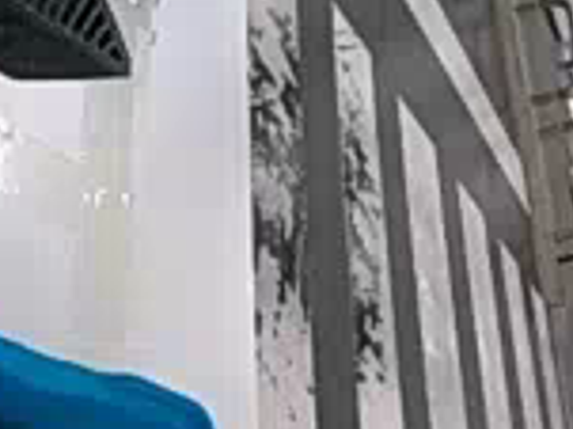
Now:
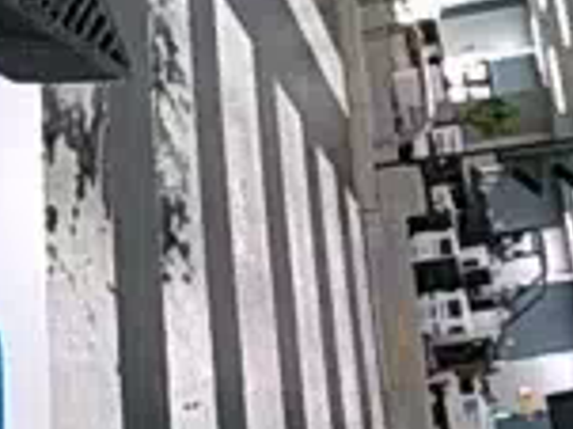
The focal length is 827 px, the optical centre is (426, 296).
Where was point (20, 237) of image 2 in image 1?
[233, 338]
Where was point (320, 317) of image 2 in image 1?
[510, 414]
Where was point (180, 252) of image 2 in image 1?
[373, 351]
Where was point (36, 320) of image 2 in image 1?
[247, 419]
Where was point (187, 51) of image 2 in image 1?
[376, 160]
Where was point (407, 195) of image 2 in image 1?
out of view
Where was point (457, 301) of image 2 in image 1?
out of view
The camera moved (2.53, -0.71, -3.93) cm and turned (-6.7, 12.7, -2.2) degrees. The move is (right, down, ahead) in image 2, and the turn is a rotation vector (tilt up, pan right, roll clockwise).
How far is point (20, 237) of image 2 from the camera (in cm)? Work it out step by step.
Match in image 1: (233, 338)
Lens distortion: small
Corrected for the turn = (233, 338) rotated by (6.7, -12.7, 2.2) degrees = (25, 228)
Parallax in y = 228 - 237 = -9 px, too small to triangulate
Depth by eye ≈ 64.4 cm
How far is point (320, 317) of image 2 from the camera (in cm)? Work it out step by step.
Match in image 1: (510, 414)
Lens distortion: small
Corrected for the turn = (510, 414) rotated by (6.7, -12.7, 2.2) degrees = (323, 316)
Parallax in x = 323 - 320 = 3 px, too small to triangulate
Depth by eye ≈ 497.2 cm
